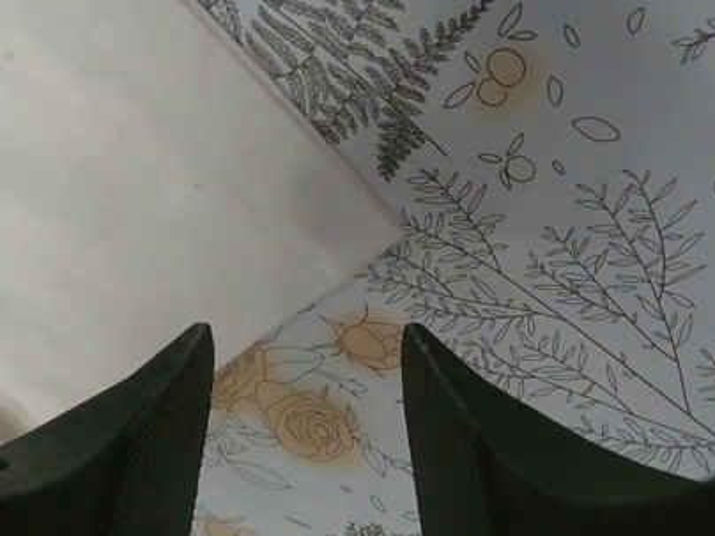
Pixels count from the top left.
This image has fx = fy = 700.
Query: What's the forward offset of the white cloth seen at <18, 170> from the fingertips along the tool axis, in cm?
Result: 6.8
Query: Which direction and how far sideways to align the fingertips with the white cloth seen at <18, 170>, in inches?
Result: 3.4 to the left
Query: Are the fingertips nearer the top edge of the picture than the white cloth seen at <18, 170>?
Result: no
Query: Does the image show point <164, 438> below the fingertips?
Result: yes
